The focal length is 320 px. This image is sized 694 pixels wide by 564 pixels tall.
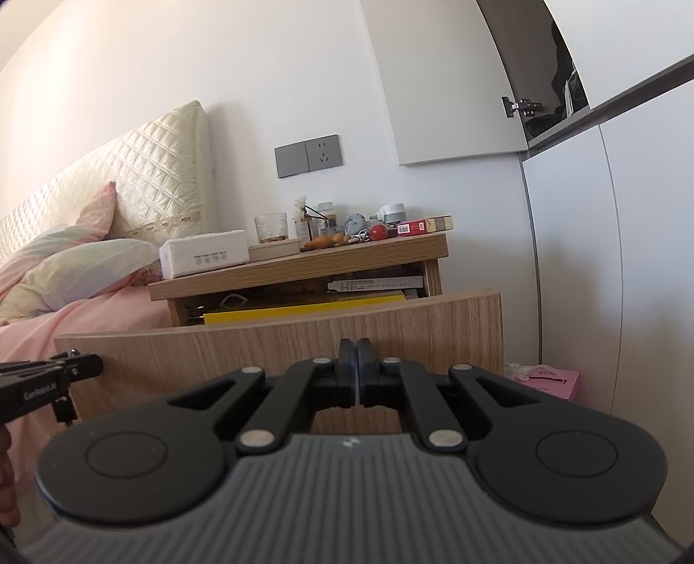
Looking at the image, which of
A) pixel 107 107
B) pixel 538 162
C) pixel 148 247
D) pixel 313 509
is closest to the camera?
pixel 313 509

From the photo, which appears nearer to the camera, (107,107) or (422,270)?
(422,270)

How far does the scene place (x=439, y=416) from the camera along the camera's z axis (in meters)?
0.064

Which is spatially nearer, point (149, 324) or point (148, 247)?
point (149, 324)

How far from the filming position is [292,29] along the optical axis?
748 millimetres

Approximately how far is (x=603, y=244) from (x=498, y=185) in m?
0.354

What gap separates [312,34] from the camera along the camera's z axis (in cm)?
74.5

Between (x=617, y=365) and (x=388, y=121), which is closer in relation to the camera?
(x=617, y=365)

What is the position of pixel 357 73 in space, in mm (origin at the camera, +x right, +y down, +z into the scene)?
(12, -519, 750)

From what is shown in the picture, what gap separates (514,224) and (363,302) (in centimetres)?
56.5

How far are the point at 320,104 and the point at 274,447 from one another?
859 mm

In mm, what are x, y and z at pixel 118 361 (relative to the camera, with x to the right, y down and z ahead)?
(-181, 71, 193)

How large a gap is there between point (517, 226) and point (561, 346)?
32.6 centimetres

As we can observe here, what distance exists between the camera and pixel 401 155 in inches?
29.49

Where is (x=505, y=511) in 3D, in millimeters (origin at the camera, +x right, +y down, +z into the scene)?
(24, 38, 35)

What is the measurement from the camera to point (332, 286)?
44.2cm

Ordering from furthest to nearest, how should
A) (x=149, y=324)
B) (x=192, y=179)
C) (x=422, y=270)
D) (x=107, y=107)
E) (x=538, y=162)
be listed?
(x=107, y=107)
(x=192, y=179)
(x=538, y=162)
(x=149, y=324)
(x=422, y=270)

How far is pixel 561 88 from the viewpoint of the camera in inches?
24.96

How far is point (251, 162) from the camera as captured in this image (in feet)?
2.654

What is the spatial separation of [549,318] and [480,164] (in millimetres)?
430

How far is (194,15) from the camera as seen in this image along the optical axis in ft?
2.503

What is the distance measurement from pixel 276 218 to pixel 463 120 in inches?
20.34

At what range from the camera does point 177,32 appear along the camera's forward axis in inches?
30.55
